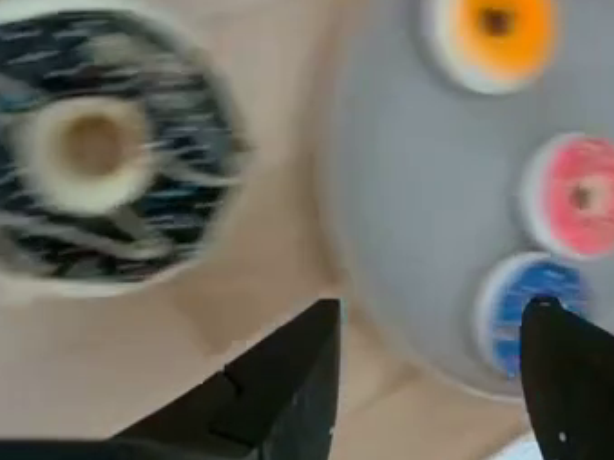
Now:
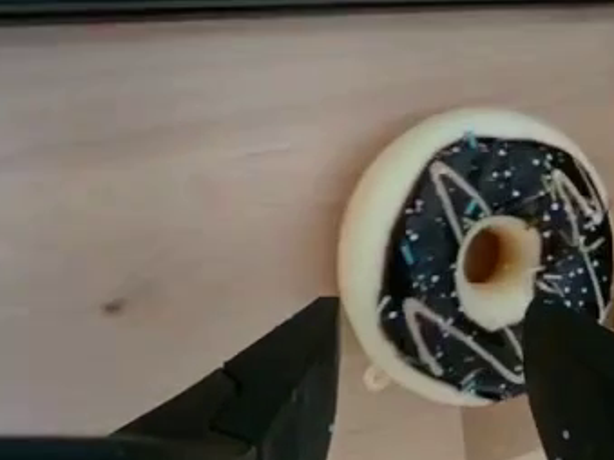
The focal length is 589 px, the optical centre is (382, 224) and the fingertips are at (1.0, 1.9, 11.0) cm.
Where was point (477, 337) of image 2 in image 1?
[82, 225]
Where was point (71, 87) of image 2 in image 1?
out of view
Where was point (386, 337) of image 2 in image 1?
out of view
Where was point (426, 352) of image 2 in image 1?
[24, 255]
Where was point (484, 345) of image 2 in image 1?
[97, 230]
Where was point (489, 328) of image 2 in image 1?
[95, 213]
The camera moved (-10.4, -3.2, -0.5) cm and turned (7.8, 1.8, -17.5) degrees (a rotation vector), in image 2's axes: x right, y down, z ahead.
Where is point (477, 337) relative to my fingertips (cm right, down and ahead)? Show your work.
Match in image 1: (82, 225)
Lens distortion: small
Corrected for the turn = (82, 225) rotated by (-7.8, -1.8, 17.5) degrees = (61, 210)
Parallax in x = 61 - 477 = -416 px
Pixels from centre = 61 - 382 = -321 px
Depth = (focal length * move right - pixels from centre * move ahead) / parallax = (589 * (-10.4) - (-321) * (-0.5)) / (-416) = (-6125.6 - 160.5) / (-416) = -6286.1 / (-416) = 15.1 cm
Right of the camera = (x - centre x) * depth / focal length = (477 - 382) * 15.1 / 589 = 2.4 cm
Down from the camera = (y - centre y) * depth / focal length = (337 - 224) * 15.1 / 589 = 2.9 cm
Offset = (right, down, depth) - fingertips = (2.4, 2.9, 15.1) - (1.0, 1.9, 11.0) = (1.4, 1.0, 4.1) cm
Between the fingers? no
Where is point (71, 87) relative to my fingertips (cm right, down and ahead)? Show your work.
Match in image 1: out of view, so can't triangulate
Depth by eye ~ 13.3 cm
Right of the camera = (x - centre x) * depth / focal length = (71 - 382) * 13.3 / 589 = -7.0 cm
Down from the camera = (y - centre y) * depth / focal length = (87 - 224) * 13.3 / 589 = -3.1 cm
Offset = (right, down, depth) - fingertips = (-7.0, -3.1, 13.3) - (1.0, 1.9, 11.0) = (-8.0, -5.0, 2.3) cm
Between the fingers? no
